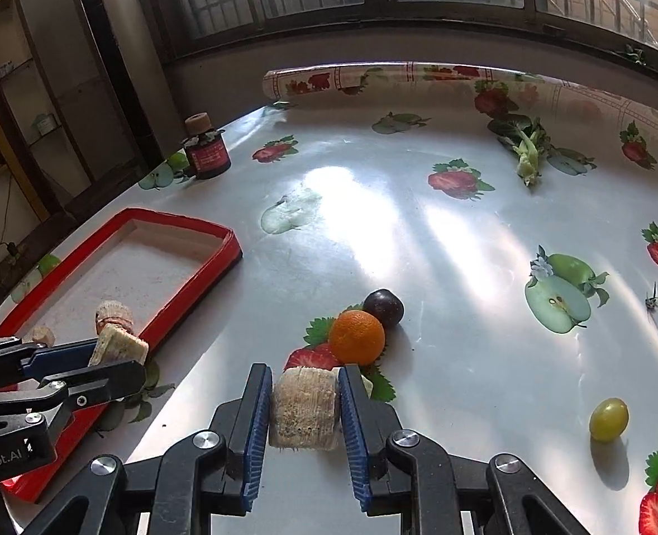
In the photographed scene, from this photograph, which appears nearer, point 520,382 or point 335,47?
point 520,382

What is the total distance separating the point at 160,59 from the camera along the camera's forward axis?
1637 millimetres

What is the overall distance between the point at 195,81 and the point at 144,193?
5.637 ft

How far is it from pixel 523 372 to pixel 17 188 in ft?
7.696

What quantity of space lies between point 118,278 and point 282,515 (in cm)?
29.3

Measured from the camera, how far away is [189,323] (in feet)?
0.870

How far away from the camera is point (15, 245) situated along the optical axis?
144.2 centimetres

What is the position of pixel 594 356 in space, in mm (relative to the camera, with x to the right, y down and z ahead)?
(192, 59, 185)

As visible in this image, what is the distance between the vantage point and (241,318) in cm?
26.3

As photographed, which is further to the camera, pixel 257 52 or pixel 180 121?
pixel 180 121

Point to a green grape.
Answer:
(608,419)

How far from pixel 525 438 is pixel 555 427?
0.022 meters

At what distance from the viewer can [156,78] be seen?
160.9cm

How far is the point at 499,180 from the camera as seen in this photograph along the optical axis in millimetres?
351

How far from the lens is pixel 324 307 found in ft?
0.845

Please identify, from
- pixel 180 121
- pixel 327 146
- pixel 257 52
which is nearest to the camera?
pixel 327 146

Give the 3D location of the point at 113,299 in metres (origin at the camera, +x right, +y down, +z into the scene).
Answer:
(-0.217, 0.031, 0.297)

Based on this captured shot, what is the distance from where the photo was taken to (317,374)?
0.112 meters
